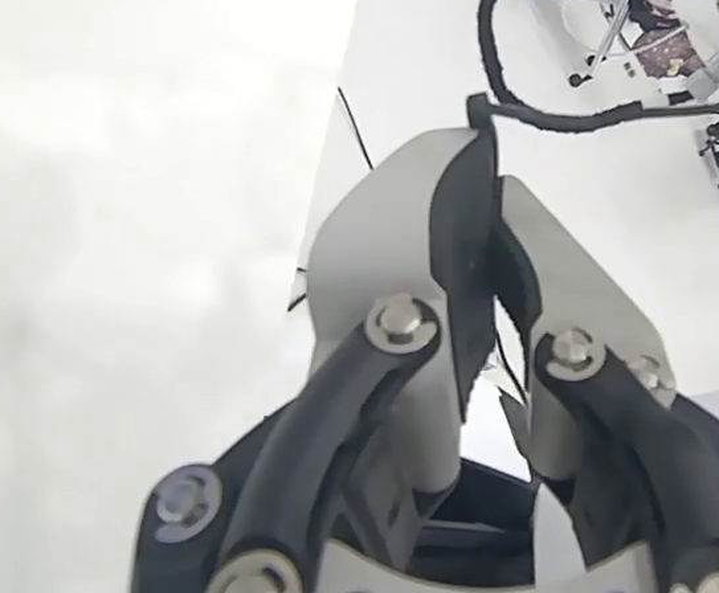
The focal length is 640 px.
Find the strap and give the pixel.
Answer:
(490, 43)

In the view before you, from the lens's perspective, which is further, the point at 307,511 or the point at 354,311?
the point at 354,311

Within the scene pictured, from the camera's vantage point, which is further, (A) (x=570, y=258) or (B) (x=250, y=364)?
(B) (x=250, y=364)

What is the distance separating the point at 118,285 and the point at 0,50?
102mm

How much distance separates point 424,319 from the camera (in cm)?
9.1

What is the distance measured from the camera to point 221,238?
31.8cm

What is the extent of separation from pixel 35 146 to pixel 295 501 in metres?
0.233

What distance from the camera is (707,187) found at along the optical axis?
13.609 ft

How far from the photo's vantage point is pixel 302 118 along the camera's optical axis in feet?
1.246

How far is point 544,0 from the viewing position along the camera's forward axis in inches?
112.06

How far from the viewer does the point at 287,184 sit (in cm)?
35.9

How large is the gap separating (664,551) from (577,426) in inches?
0.80

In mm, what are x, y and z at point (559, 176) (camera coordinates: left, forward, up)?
(-830, 2539, 489)

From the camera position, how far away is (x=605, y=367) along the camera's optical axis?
8.5cm

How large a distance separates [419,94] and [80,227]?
168.7 centimetres

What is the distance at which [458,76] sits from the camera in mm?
2051

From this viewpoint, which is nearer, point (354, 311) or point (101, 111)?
point (354, 311)

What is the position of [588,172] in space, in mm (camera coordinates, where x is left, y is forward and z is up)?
(-1049, 2771, 556)
